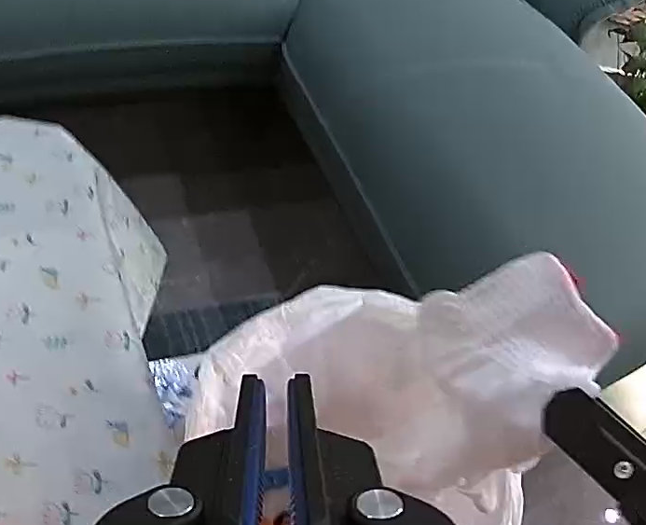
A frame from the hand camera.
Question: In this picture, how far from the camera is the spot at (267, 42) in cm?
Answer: 95.0 cm.

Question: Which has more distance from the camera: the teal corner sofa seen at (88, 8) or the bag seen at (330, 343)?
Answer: The teal corner sofa is deeper.

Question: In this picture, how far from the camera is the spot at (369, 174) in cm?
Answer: Its depth is about 78.9 cm.

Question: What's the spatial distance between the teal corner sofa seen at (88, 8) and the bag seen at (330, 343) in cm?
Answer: About 66.2 cm.

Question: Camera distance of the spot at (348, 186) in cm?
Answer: About 84.3 cm.

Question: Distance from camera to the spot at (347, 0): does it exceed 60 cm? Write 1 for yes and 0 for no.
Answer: 1

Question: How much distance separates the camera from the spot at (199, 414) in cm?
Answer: About 35.1 cm.

